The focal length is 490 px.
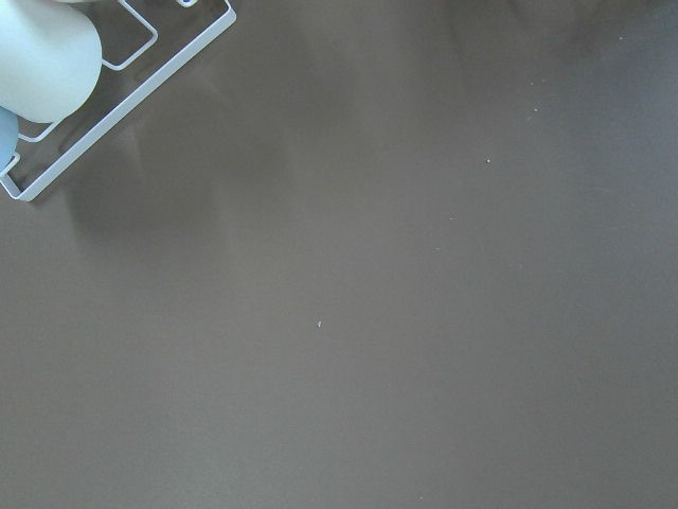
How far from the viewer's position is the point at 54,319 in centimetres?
40.2

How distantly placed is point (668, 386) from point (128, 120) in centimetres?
45.2

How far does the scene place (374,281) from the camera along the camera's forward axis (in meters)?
0.371

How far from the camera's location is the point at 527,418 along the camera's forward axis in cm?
35.5

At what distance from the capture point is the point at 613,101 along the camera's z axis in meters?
0.354

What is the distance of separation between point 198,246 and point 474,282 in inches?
8.41

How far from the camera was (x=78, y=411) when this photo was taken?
39.7 centimetres

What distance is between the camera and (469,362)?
361mm

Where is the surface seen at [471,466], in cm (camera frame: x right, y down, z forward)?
(9.7, 15.3, 35.9)

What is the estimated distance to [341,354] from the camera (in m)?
0.373

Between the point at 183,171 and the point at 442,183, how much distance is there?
0.664ft

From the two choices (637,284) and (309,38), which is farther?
(309,38)

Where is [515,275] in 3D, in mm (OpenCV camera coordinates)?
(129, 14, 359)

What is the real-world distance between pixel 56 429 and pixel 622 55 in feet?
1.714

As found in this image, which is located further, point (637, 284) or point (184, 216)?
point (184, 216)

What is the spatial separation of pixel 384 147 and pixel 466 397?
0.640 ft

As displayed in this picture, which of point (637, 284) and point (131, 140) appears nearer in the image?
point (637, 284)

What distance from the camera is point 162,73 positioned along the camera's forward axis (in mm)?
393

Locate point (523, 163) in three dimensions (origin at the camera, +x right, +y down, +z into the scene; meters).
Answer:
(0.135, -0.068, 0.360)

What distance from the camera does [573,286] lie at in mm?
353

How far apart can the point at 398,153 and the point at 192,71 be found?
7.00 inches
